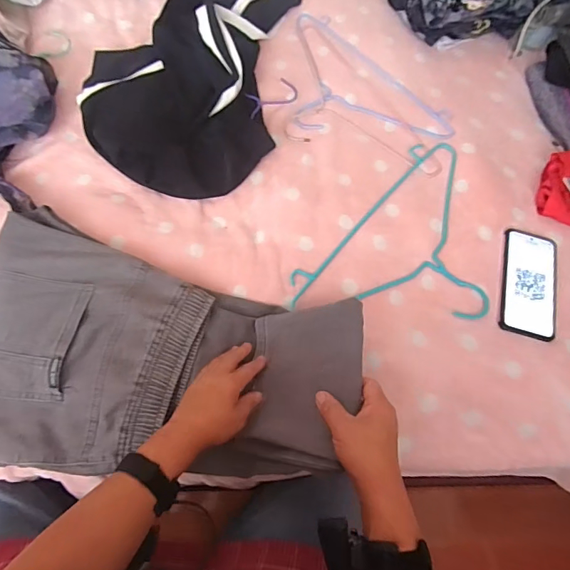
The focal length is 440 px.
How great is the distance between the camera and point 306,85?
805mm

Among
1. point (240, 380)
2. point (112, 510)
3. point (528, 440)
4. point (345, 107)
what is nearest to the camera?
point (112, 510)

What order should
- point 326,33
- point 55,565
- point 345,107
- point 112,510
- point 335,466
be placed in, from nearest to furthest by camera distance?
point 55,565, point 112,510, point 335,466, point 345,107, point 326,33

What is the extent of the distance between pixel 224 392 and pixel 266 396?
7.3 cm

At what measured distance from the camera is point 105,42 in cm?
79.3

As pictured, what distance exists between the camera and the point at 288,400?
525mm

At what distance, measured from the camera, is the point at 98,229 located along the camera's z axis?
0.607 meters

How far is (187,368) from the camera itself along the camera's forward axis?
560mm

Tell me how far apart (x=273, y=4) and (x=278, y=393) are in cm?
76.9

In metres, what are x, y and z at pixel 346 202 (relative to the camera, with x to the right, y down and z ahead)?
(0.095, -0.129, 0.708)

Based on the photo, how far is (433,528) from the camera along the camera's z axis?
41.75 inches

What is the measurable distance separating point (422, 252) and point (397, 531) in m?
0.408

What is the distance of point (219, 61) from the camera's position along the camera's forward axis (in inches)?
27.98

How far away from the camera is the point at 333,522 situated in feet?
1.456

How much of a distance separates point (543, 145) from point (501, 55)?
0.238 metres

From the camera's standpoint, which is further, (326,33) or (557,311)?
(326,33)

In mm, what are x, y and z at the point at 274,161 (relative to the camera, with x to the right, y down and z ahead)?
(-19, -200, 716)

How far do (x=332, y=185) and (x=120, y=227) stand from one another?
34.1 centimetres

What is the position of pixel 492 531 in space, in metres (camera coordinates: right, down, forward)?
(0.475, 0.571, 1.049)

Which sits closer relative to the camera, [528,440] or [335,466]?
[335,466]

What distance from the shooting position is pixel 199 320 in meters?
0.571

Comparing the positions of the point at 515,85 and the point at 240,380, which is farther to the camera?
the point at 515,85

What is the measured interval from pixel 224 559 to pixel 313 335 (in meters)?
0.285
